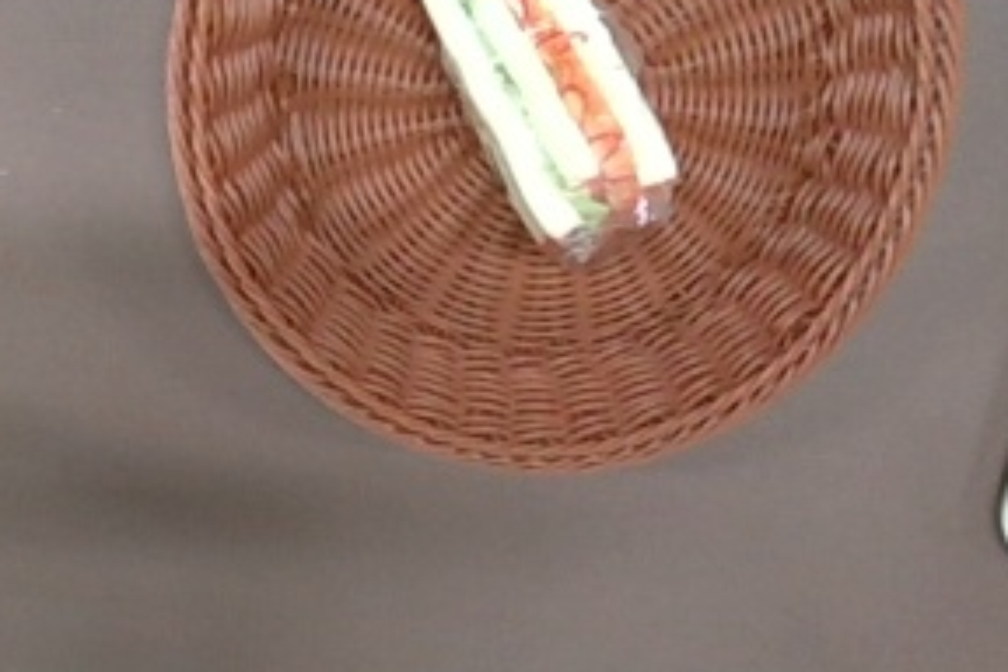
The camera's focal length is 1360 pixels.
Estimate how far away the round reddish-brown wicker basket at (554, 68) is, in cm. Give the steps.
Real size ≈ 29.0 cm
Edges: (169, 68), (957, 68)
Size in the image = 957 − 169 = 788 px
Distance from the camera = focal length × real size ÷ size in the image = 1360 × 29.0 ÷ 788 = 50.1 cm
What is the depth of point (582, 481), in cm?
62.8
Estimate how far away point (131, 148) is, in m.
0.574
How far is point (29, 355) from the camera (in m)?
0.614
